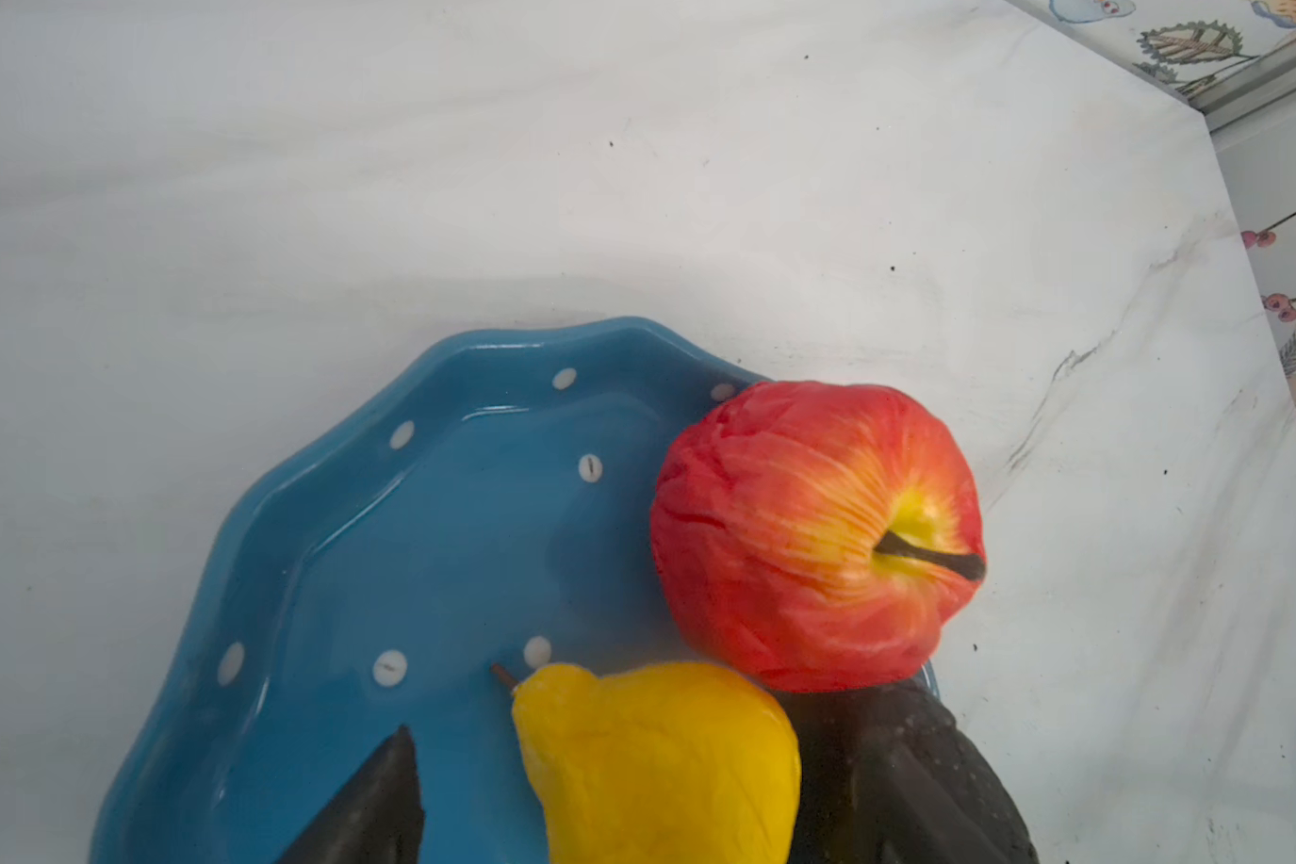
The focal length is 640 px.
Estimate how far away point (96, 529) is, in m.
0.125
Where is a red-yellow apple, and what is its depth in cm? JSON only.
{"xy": [803, 534], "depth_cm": 11.6}
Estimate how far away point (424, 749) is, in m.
0.134
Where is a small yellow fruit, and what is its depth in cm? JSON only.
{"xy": [655, 819], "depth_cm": 10.6}
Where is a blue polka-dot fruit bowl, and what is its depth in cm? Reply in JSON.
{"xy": [332, 564], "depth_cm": 13.2}
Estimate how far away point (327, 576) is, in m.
0.131
